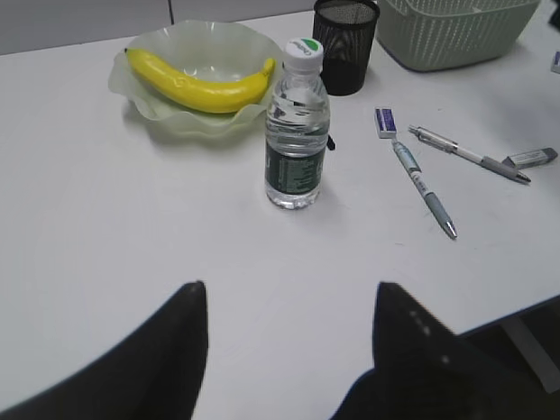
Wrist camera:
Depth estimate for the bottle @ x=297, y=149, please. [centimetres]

38.5 centimeters.

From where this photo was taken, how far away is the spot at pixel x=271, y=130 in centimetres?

37.7 centimeters.

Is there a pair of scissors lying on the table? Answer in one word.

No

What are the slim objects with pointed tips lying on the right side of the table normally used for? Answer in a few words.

Writing on paper

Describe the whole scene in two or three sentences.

A white table holds a clear plastic bottle with a green label, and behind it a yellow banana sits in a pale, wavy-edged bowl. Two pens and a few small items lie on the right, with a black mesh cup and a grey-green basket at the back. Two dark gripper fingers reach in from the bottom of the view.

